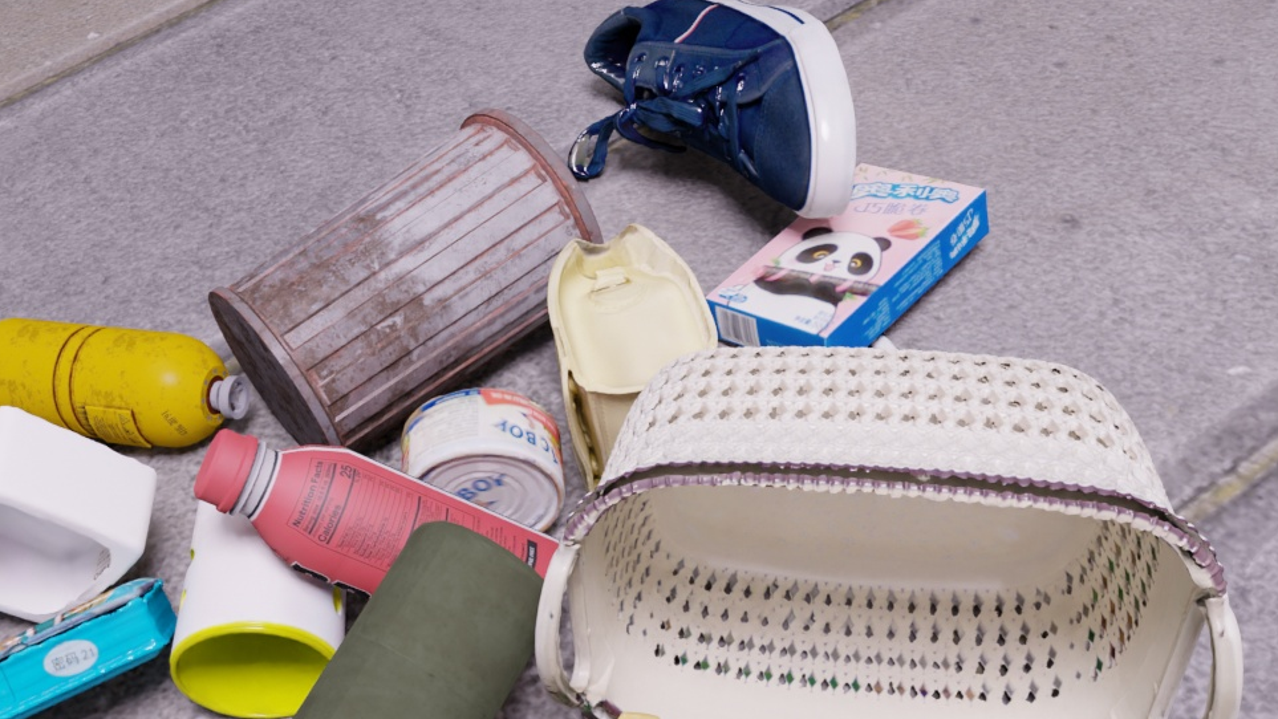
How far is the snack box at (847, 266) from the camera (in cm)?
71.1
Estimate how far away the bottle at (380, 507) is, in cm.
57.6
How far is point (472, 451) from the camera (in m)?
0.615
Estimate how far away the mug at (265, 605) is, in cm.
61.6
